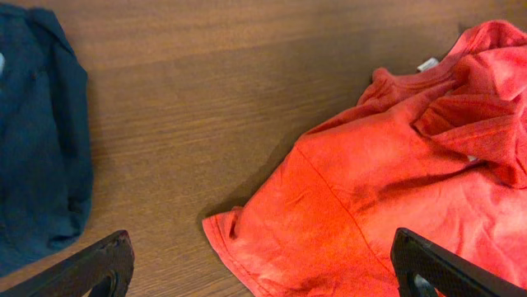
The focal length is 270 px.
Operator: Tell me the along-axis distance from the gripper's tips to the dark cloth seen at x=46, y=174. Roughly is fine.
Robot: Approximately 0.11 metres
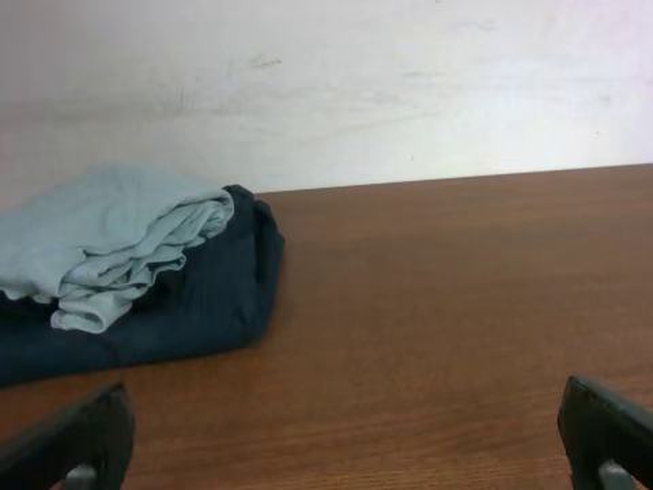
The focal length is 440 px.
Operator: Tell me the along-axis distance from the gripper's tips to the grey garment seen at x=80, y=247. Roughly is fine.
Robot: Approximately 0.22 metres
